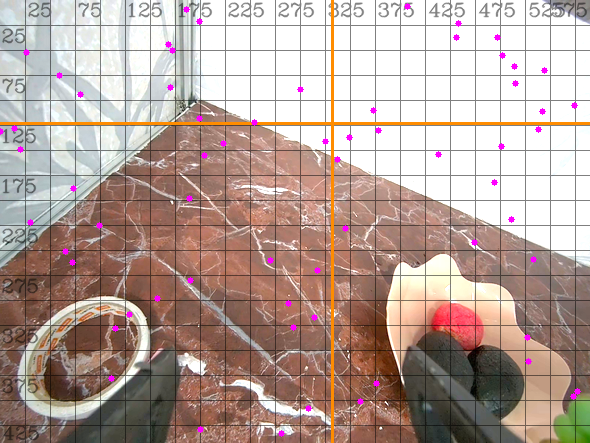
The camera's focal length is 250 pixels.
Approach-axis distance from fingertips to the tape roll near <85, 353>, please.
4.0 in or so.

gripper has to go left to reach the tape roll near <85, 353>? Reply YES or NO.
YES

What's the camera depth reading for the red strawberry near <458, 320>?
The red strawberry near <458, 320> sits about 12.7 in away.

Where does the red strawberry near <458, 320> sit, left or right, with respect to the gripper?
Right, I think.

